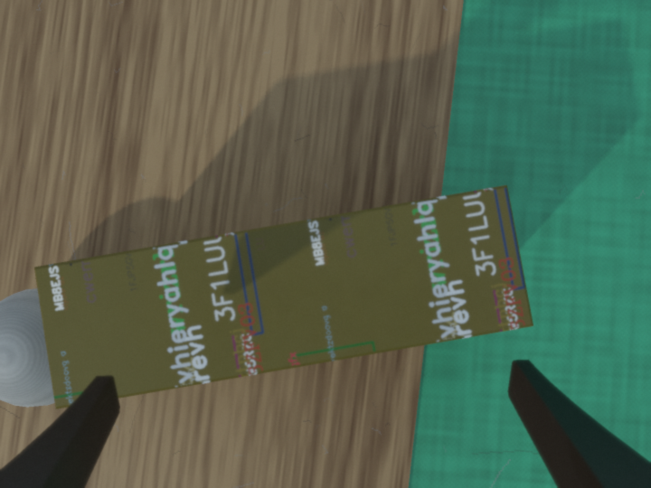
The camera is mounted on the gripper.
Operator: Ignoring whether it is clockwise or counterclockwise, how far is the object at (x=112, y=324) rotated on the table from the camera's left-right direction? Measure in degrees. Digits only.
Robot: 10
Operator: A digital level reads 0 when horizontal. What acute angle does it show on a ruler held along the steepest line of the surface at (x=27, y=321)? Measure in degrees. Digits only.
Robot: 36
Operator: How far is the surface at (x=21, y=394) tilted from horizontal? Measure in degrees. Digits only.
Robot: 41
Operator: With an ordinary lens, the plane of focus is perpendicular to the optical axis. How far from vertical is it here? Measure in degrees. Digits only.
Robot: 88
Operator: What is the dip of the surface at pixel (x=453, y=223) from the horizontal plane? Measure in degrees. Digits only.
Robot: 0
